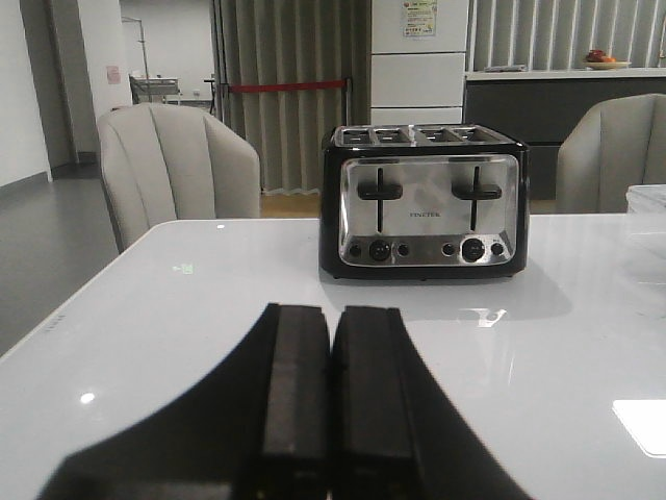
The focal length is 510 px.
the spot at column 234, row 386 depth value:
8.4cm
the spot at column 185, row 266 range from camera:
72.3cm
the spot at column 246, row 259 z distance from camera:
73.9cm
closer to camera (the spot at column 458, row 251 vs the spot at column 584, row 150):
The spot at column 458, row 251
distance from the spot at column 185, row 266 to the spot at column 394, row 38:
280.5cm
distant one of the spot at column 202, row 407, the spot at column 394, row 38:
The spot at column 394, row 38
